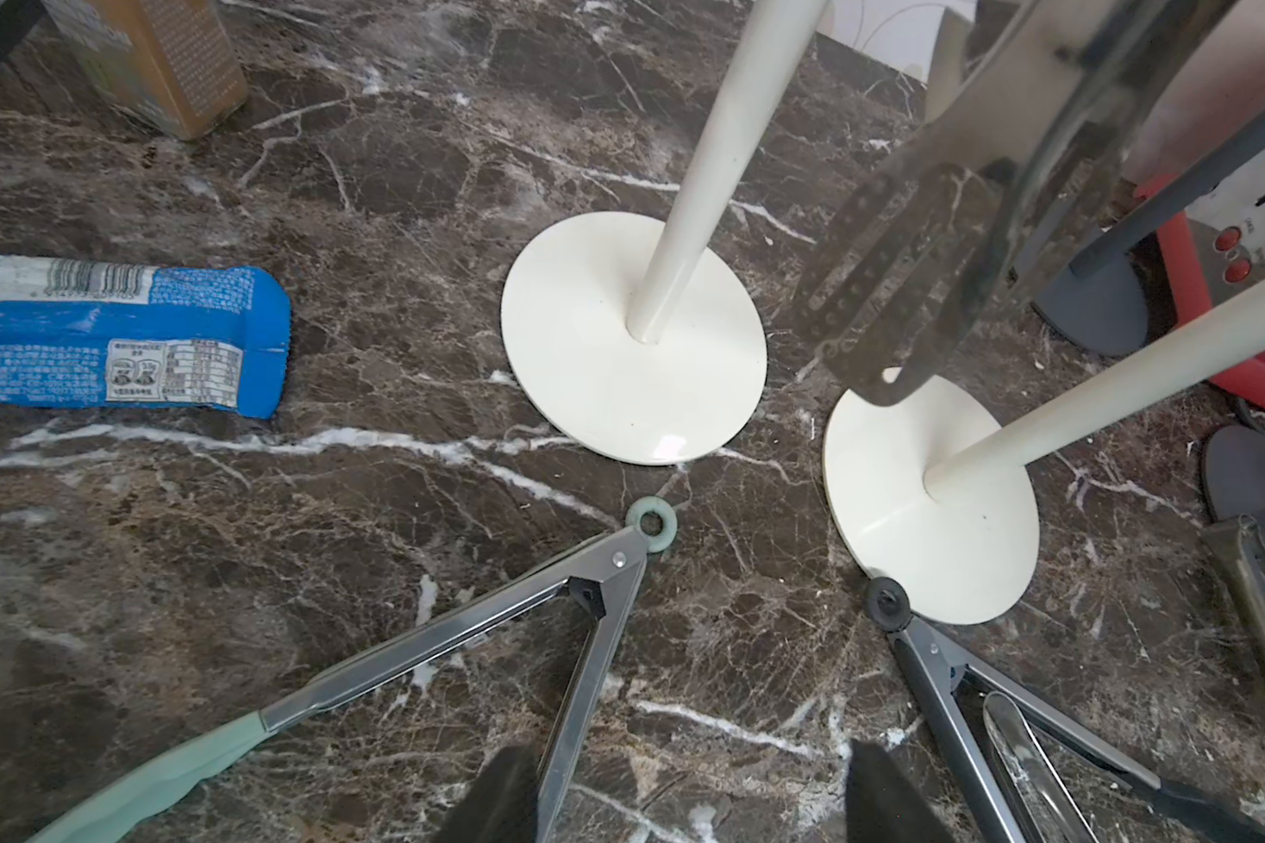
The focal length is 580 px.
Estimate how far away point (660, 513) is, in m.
0.264
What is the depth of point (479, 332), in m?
0.272
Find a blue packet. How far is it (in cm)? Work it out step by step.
Pixel: (135, 317)
Edges: (75, 406), (79, 261)
Span in pixels = sqrt((79 - 75)**2 + (406 - 261)**2) = 145 px
Physical span ~ 5.2 cm
Distance from the camera = focal length * physical span / span in pixels = 580 * 5.2 / 145 = 20.8 cm
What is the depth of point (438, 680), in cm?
21.6
